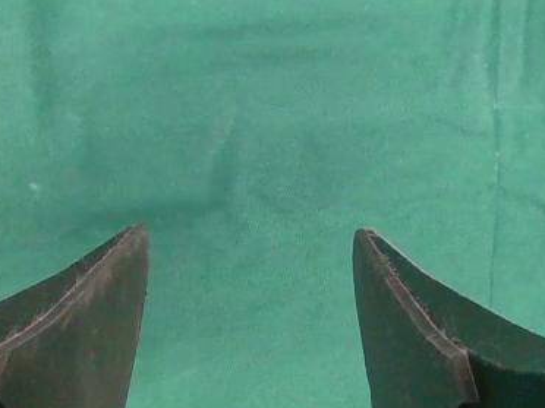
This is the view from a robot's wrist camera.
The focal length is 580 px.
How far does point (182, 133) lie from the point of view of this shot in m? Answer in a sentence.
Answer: That's 0.209 metres.
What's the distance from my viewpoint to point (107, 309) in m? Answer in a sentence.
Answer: Its depth is about 0.115 metres.
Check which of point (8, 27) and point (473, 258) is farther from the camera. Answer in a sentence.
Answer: That would be point (473, 258).
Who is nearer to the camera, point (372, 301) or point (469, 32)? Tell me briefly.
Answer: Point (372, 301), I think.
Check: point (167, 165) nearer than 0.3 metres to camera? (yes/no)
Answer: yes
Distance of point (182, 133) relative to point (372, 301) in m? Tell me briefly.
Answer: About 0.113 metres.
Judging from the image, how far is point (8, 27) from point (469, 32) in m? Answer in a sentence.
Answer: I get 0.173 metres.
